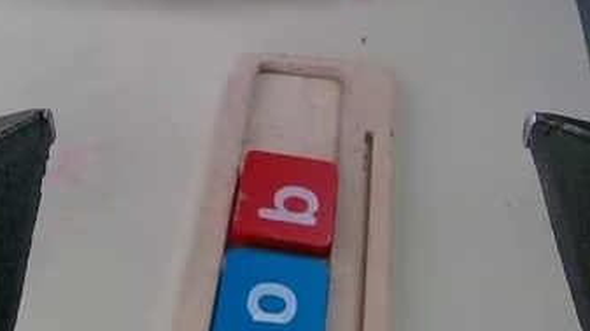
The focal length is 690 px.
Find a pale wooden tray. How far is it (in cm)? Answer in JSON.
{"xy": [291, 105], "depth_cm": 24.6}
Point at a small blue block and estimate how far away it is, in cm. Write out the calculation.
Location: (272, 300)
Edge pixels: (217, 301), (325, 316)
Apparent span = √((325 − 217)² + (316 − 301)²) = 109 px
Physical span ≈ 3.0 cm
Distance = focal length × physical span / apparent span = 690 × 3.0 / 109 = 19.0 cm
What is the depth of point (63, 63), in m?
0.263
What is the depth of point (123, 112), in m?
0.248
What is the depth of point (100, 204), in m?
0.225
